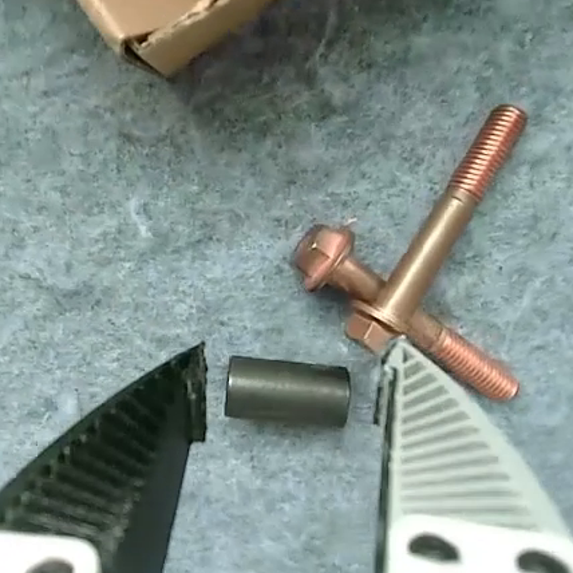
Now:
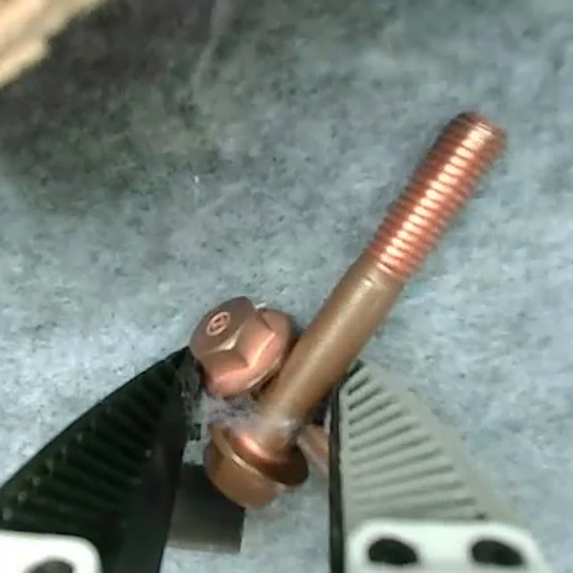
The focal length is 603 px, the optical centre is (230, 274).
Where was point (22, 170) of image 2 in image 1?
[204, 123]
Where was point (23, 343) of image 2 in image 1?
[186, 255]
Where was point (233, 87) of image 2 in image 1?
[337, 65]
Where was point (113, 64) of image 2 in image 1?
[268, 55]
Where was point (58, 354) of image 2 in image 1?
[209, 264]
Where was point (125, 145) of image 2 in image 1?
[270, 104]
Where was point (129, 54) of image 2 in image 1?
[278, 48]
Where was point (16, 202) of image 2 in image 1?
[197, 145]
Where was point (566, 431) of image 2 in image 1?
out of view
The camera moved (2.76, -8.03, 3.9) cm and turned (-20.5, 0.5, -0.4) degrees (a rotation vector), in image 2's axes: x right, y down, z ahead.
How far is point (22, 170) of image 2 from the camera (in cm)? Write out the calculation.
Same point in image 1: (204, 123)
Lens distortion: small
With the camera's turn undone = (204, 123) rotated by (20.5, -0.5, 0.4) degrees = (196, -142)
Shift in y = -142 - 170 = -312 px
Pixels from centre = -142 - 274 = -416 px
Depth = (focal length * move down - pixels from centre * move ahead) / shift = (603 * (-8.03) - (-416) * 3.9) / (-312) = (-4842.09 - (-1622.4)) / (-312) = -3219.69 / (-312) = 10.3 cm
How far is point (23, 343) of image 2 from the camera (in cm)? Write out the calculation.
Same point in image 1: (186, 255)
Lens distortion: small
With the camera's turn undone = (186, 255) rotated by (20.5, -0.5, 0.4) degrees = (178, 26)
Shift in y = 26 - 343 = -317 px
Pixels from centre = 26 - 274 = -248 px
Depth = (focal length * move down - pixels from centre * move ahead) / shift = (603 * (-8.03) - (-248) * 3.9) / (-317) = (-4842.09 - (-967.2)) / (-317) = -3874.89 / (-317) = 12.2 cm
